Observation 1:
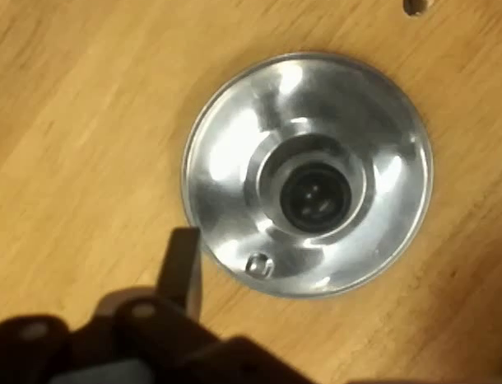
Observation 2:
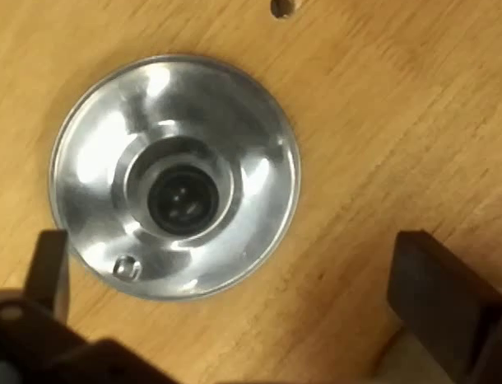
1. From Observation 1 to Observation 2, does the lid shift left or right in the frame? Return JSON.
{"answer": "left"}
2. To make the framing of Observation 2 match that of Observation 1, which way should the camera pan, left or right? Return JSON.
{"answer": "left"}
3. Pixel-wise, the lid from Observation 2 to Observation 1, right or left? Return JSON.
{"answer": "right"}
